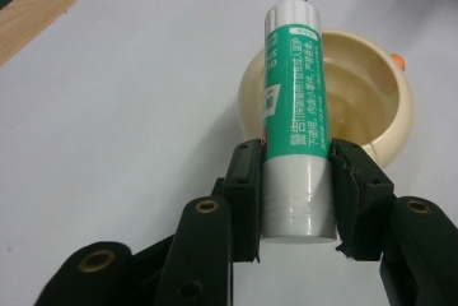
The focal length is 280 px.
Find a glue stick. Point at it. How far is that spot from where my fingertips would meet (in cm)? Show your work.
Where the fingertips would meet: pixel (293, 171), depth ≈ 11.4 cm
Glue stick: pixel (298, 216), depth ≈ 8.5 cm
Ahead = object depth - fingertip depth = 8.5 - 11.4 = -2.9 cm
Right of the fingertips ≈ -0.1 cm
Down from the fingertips ≈ 1.2 cm
Straight-line distance = sqrt(ahead^2 + right^2 + down^2) = sqrt((-2.9)^2 + (-0.1)^2 + 1.2^2) = 3.1 cm
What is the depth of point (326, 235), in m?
0.086
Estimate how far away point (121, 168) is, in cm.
24.0
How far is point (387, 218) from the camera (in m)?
0.076
